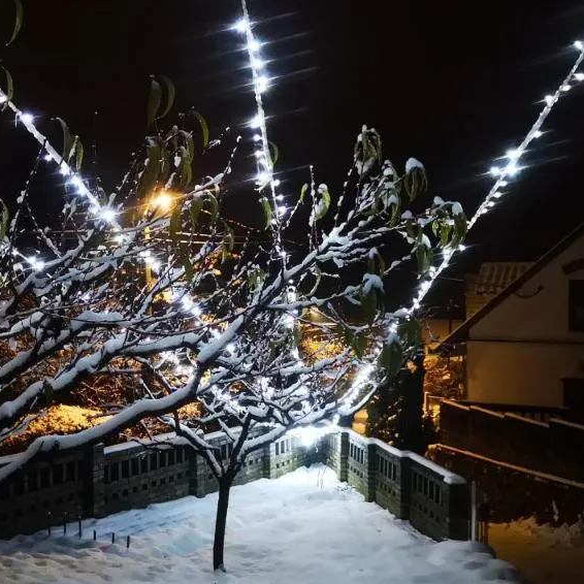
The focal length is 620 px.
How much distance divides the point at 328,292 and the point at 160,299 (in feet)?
36.8

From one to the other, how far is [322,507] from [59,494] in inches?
192

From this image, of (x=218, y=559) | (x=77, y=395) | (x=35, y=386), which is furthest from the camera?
(x=77, y=395)

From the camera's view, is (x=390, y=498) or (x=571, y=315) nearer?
(x=390, y=498)

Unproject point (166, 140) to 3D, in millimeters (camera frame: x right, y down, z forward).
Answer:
(-860, -1036, 4269)

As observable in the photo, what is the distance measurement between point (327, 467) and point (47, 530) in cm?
668

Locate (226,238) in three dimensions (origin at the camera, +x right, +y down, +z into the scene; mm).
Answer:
(-522, -423, 4958)

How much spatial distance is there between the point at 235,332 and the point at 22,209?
2.05m

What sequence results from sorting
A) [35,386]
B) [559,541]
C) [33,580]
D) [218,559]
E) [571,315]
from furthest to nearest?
1. [571,315]
2. [559,541]
3. [218,559]
4. [33,580]
5. [35,386]

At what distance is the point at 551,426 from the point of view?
12965mm

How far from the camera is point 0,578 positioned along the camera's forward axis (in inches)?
298

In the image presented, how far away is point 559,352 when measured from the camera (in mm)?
18430

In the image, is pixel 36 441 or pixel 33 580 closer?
pixel 36 441

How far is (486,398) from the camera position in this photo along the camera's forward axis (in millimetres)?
19249

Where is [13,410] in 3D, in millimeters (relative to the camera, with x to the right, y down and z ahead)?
(-2358, 1002, 5273)

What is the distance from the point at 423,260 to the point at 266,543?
742cm

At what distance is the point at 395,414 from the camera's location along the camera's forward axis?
1490 centimetres

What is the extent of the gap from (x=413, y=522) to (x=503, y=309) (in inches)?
386

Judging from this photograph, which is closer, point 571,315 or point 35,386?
point 35,386

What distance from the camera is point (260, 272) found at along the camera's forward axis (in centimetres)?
589

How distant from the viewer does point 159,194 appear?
601cm

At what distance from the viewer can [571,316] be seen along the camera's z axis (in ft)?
60.5

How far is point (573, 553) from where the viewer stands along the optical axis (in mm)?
10970
